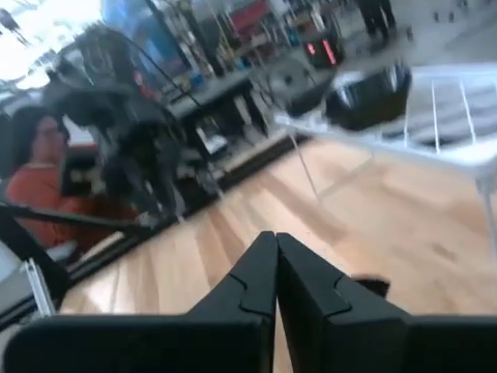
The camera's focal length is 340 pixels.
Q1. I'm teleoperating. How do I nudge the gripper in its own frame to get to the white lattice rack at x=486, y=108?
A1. 7.3 inches to the right, then 0.8 inches up, then 7.1 inches forward

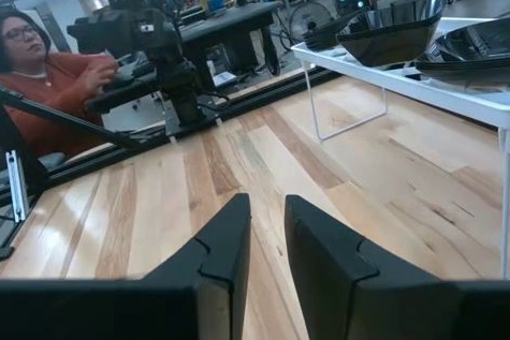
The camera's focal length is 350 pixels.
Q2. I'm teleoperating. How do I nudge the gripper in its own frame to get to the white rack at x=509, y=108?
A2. 5.8 inches to the right, then 0.3 inches up, then 3.9 inches forward

